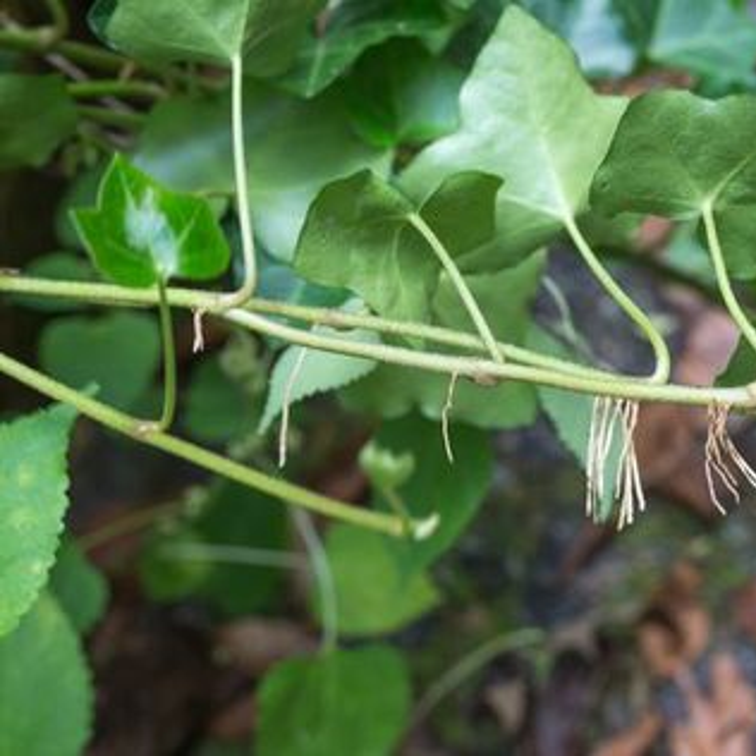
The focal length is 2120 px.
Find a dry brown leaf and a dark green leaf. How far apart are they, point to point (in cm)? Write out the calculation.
Dry brown leaf: pixel (675, 623), depth ~ 69.8 cm
Dark green leaf: pixel (721, 166), depth ~ 35.5 cm
Offset in the image plane ~ 11.7 cm
Depth offset = 69.8 - 35.5 = 34.3 cm
Distance = sqrt(offset in the image plane**2 + depth offset**2) = sqrt(11.7**2 + 34.3**2) = 36.2 cm
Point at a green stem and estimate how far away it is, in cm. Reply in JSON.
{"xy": [240, 194], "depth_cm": 35.7}
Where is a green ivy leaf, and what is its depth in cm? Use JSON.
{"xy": [271, 156], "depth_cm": 41.0}
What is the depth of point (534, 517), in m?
0.72
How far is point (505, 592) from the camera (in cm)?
71.1
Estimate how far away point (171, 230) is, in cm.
36.1
